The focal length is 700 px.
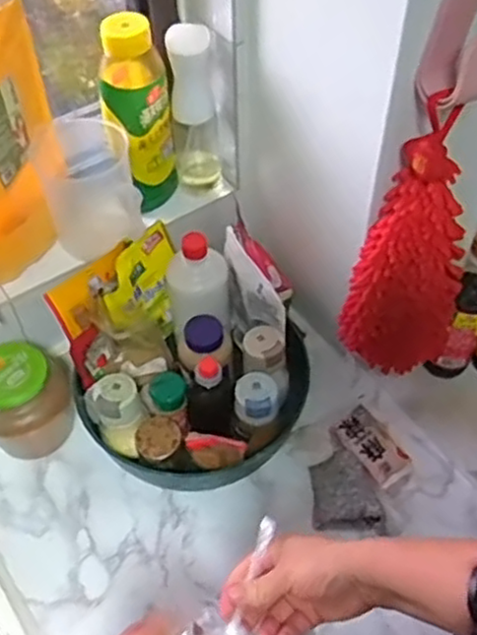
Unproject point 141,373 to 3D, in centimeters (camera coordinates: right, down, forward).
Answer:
(-11.9, 6.9, 85.6)

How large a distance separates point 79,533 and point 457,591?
449 millimetres

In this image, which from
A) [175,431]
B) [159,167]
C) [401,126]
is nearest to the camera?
[401,126]

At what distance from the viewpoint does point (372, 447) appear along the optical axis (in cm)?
85.3

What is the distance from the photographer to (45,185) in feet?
2.638

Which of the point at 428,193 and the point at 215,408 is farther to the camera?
the point at 215,408

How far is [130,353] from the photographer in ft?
2.792

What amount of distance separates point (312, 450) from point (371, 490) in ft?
0.267

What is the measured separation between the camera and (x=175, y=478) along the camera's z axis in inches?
31.56

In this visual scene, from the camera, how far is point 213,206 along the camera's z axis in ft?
3.037

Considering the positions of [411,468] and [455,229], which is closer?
[455,229]

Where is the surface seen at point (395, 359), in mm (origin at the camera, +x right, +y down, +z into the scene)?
(192, 52, 854)

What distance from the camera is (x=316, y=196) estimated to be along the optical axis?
0.845 meters

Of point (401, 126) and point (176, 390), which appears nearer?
point (401, 126)

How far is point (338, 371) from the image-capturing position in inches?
36.38

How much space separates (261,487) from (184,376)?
0.532 ft

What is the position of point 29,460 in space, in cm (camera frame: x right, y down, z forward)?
(-25.8, 17.7, 86.4)

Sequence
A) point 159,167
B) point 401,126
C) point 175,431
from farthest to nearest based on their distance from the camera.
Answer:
point 159,167 → point 175,431 → point 401,126

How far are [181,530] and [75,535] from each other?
12.1 cm

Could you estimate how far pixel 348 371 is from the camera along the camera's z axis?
0.924m

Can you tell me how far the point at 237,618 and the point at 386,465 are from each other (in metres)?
0.309

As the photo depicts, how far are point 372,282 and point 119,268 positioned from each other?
296mm

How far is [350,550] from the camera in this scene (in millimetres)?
565
